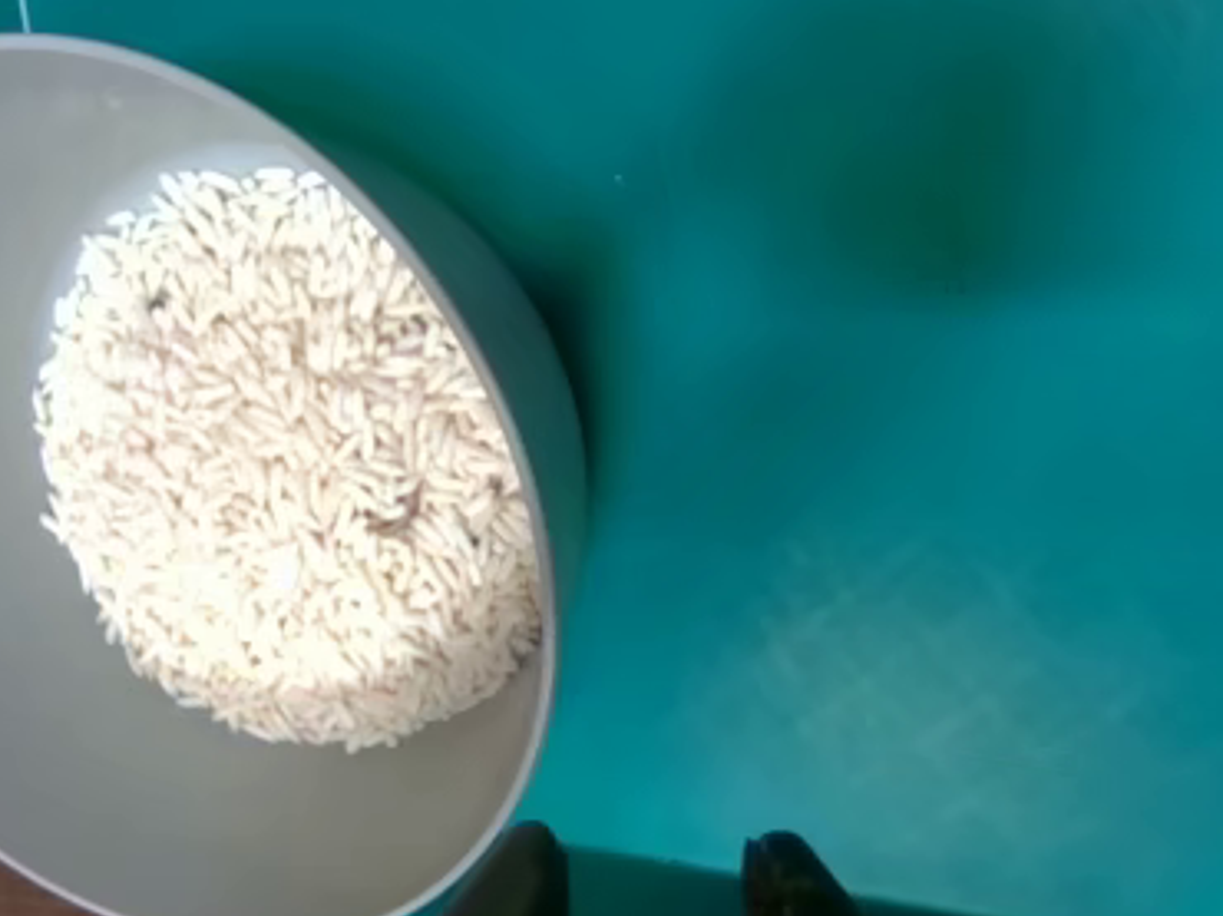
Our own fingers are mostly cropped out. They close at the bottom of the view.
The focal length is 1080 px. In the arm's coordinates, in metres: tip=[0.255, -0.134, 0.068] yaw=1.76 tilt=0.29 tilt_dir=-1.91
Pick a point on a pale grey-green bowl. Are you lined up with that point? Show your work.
Pale grey-green bowl: pixel (216, 838)
Where the gripper would land: (774, 580)
Offset right in the picture ≈ -0.080 m
Offset up in the picture ≈ -0.040 m
Picture right, in the arm's axes = (cos(yaw), sin(yaw)) = (cos(1.76), sin(1.76)) = (-0.188, 0.982)
Picture up, in the arm's axes = (-sin(yaw), cos(yaw)) = (-0.982, -0.188)
Move = offset right × picture right + offset up × picture up = -0.080 × (-0.188, 0.982) + (-0.040) × (-0.982, -0.188) = (0.054, -0.071) m
New position = tip + move = (0.255, -0.134) + (0.054, -0.071) = (0.309, -0.205) m
Distance to move = √(0.054² + (-0.071)²) = 0.089 m
Lined up (within 0.02 m)? 0.089 ≥ 0.02, so no
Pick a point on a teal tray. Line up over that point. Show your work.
Teal tray: pixel (1105, 243)
Where the gripper would land: (774, 580)
Offset right in the picture ≈ 0.041 m
Offset up in the picture ≈ 0.051 m
Picture right, in the arm's axes = (cos(yaw), sin(yaw)) = (cos(1.76), sin(1.76)) = (-0.188, 0.982)
Picture up, in the arm's axes = (-sin(yaw), cos(yaw)) = (-0.982, -0.188)
Move = offset right × picture right + offset up × picture up = 0.041 × (-0.188, 0.982) + 0.051 × (-0.982, -0.188) = (-0.058, 0.031) m
New position = tip + move = (0.255, -0.134) + (-0.058, 0.031) = (0.197, -0.103) m
Distance to move = √((-0.058)² + 0.031²) = 0.066 m
Lined up before the move (within 0.02 m)? 0.066 ≥ 0.02, so no
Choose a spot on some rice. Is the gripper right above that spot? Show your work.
Rice: pixel (292, 514)
Where the gripper would land: (774, 580)
Offset right in the picture ≈ -0.068 m
Offset up in the picture ≈ 0.010 m
Picture right, in the arm's axes = (cos(yaw), sin(yaw)) = (cos(1.76), sin(1.76)) = (-0.188, 0.982)
Picture up, in the arm's axes = (-sin(yaw), cos(yaw)) = (-0.982, -0.188)
Move = offset right × picture right + offset up × picture up = -0.068 × (-0.188, 0.982) + 0.010 × (-0.982, -0.188) = (0.003, -0.069) m
New position = tip + move = (0.255, -0.134) + (0.003, -0.069) = (0.258, -0.203) m
Distance to move = √(0.003² + (-0.069)²) = 0.069 m
Lined up (within 0.02 m)? 0.069 ≥ 0.02, so no
